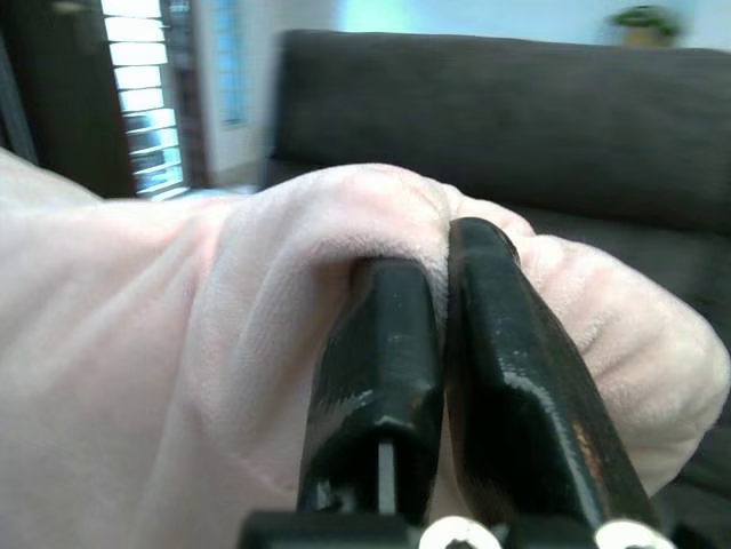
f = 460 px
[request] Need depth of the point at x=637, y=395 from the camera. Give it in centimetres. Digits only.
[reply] 8.7
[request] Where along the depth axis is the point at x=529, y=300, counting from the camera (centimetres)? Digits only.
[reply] 6.5
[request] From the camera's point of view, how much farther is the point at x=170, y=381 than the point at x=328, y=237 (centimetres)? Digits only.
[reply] 3.2
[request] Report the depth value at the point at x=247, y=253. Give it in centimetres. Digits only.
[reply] 9.5
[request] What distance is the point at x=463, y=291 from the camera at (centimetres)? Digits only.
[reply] 6.8
